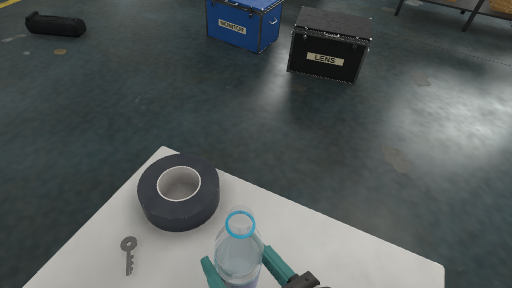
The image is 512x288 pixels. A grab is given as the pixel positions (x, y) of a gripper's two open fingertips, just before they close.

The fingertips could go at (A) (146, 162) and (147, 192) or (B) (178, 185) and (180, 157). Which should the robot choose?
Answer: B

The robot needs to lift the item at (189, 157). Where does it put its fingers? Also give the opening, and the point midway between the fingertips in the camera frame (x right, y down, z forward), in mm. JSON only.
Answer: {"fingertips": [[134, 203], [167, 195]], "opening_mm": 60, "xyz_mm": [-197, 105, 556]}

